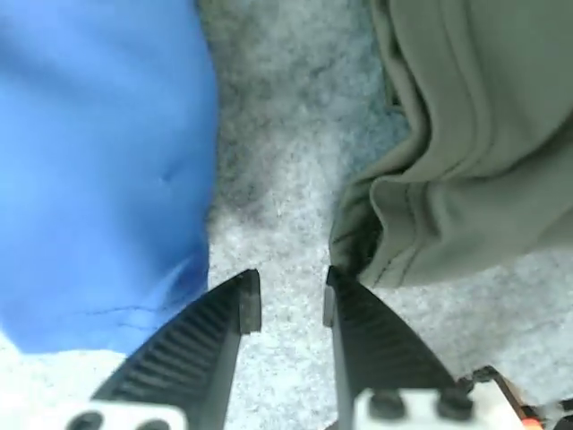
Q1. Which is the closer of the two, the crumpled blue fabric shirt at (x=98, y=161) or the surface at (x=477, y=28)?
A1. the crumpled blue fabric shirt at (x=98, y=161)

Q2. the depth at the surface at (x=511, y=161), in centimeters?
A2. 13.2cm

Q3. Depth estimate for the surface at (x=324, y=128), please. Report lengths in centimeters.
A3. 11.8cm

Q4. Tell me how far into the scene the surface at (x=292, y=340) sits, measured from the camera. Report lengths in centimeters.
A4. 16.7cm

Q5. What depth does the camera see the surface at (x=122, y=217) at, in centimeters?
A5. 8.3cm

Q6. Depth to the surface at (x=154, y=381), please. Report lengths in centimeters.
A6. 8.5cm

Q7. Does the surface at (x=228, y=33) lie beyond 20cm of the camera? Answer yes or no.
A7. no

